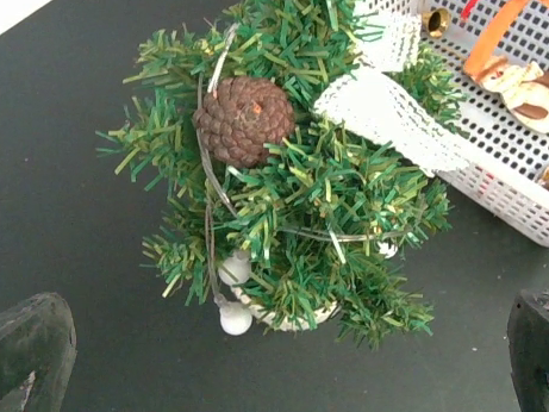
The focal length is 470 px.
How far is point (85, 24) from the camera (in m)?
0.597
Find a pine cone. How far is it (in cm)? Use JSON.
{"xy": [248, 114], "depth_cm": 18.2}
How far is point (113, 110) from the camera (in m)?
0.518
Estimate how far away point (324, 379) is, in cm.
36.6
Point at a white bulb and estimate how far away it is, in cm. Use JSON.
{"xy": [235, 316], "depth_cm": 22.4}
